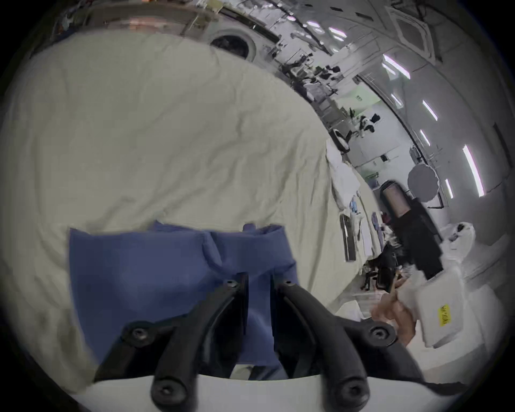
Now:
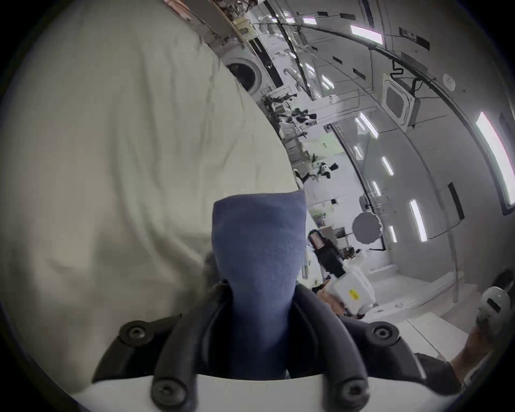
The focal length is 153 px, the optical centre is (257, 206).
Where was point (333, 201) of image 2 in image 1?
[383, 157]
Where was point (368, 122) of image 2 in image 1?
[395, 64]
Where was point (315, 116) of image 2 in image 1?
[338, 69]
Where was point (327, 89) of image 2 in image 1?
[341, 40]
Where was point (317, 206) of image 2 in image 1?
[368, 165]
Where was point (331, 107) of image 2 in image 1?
[352, 57]
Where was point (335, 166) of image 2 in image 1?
[377, 117]
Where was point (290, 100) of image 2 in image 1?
[307, 61]
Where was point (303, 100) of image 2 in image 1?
[321, 57]
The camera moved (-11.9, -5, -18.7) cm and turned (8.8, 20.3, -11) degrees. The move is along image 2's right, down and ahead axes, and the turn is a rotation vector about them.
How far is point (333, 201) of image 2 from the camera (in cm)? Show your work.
Match in image 1: (383, 157)
Lens distortion: too large to triangulate
Depth by eye ~ 521.1 cm
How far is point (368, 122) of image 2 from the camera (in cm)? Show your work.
Match in image 1: (395, 64)
Lens distortion: too large to triangulate
Depth by eye ~ 407.5 cm
